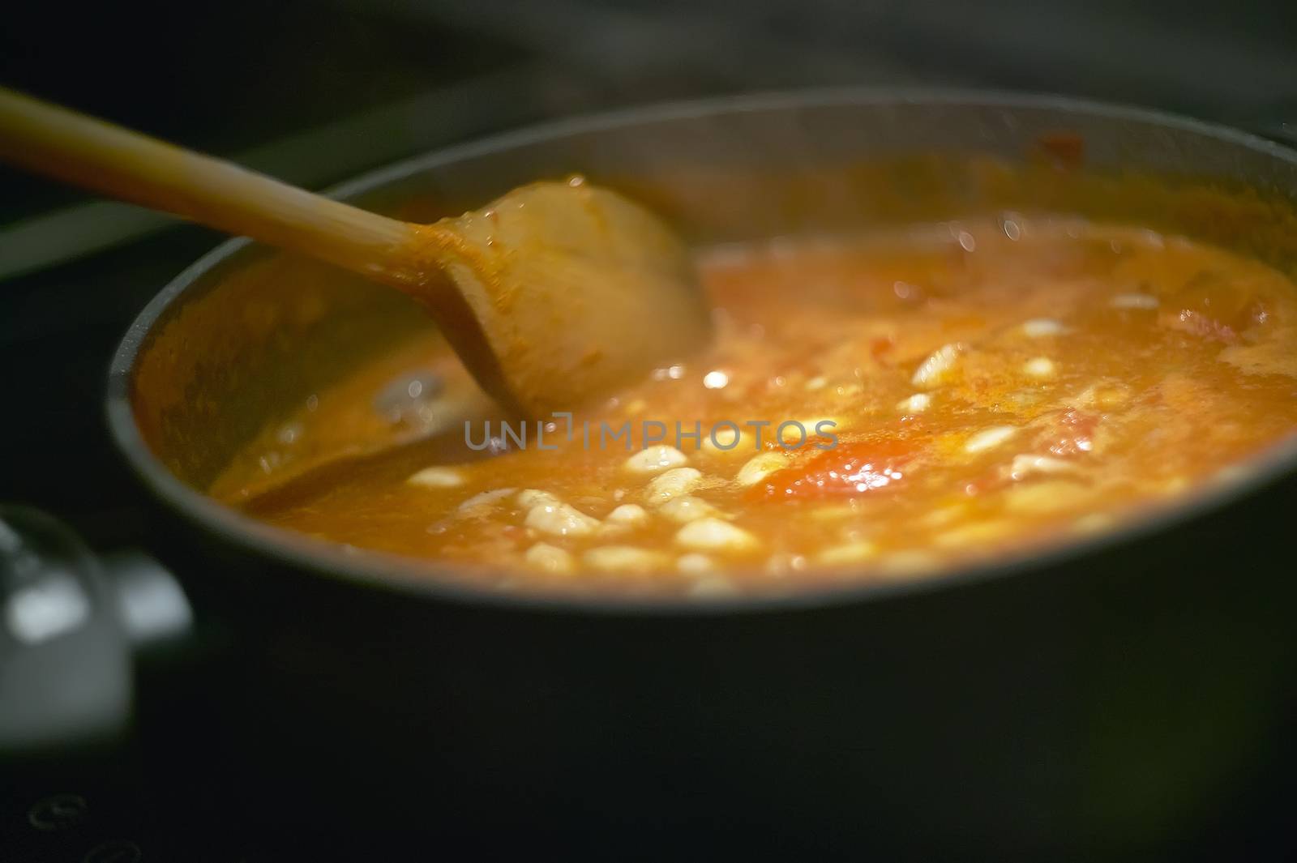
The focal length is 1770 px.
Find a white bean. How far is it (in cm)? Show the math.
Pixel: (715, 536)
Edges: (676, 533), (756, 540)
Size in the image = √((756 - 676)² + (540 - 533)²) = 80 px
True size ≈ 1.3 cm
Distance = focal length × true size / size in the image = 1770 × 1.3 / 80 = 28.8 cm
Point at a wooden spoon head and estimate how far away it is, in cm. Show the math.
Pixel: (564, 294)
Edges: (427, 253), (707, 313)
Size in the image = √((707 - 427)² + (313 - 253)²) = 286 px
True size ≈ 5.7 cm
Distance = focal length × true size / size in the image = 1770 × 5.7 / 286 = 35.3 cm
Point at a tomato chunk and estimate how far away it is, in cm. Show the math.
Pixel: (842, 472)
Edges: (752, 494), (916, 454)
Size in the image = √((916 - 752)² + (494 - 454)²) = 169 px
True size ≈ 2.9 cm
Distance = focal length × true size / size in the image = 1770 × 2.9 / 169 = 30.4 cm
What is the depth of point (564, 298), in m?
0.352
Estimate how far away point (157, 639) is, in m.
0.318
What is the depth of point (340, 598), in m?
0.233
